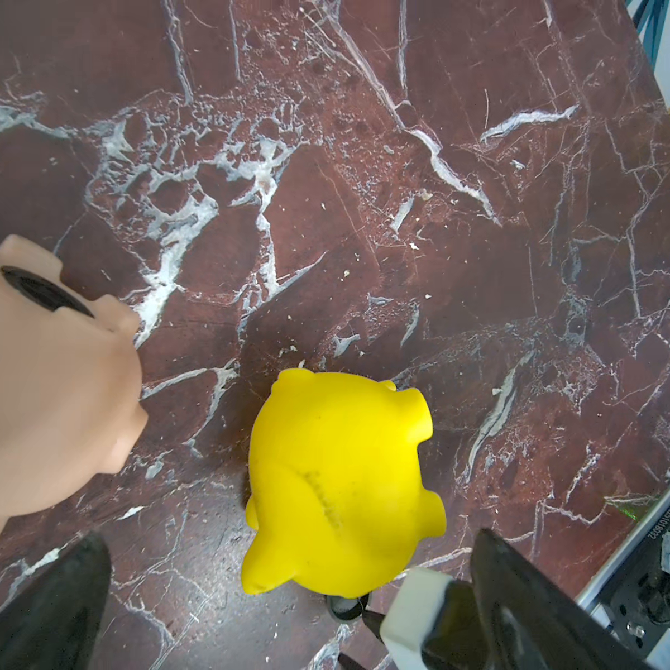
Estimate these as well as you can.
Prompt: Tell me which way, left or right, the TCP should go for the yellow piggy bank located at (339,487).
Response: Right.

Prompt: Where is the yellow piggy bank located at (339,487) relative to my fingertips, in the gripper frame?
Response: Right by 2.5 cm, down by 5.5 cm and forward by 6.7 cm.

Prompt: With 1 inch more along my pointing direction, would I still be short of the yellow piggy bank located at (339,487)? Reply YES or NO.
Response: YES.

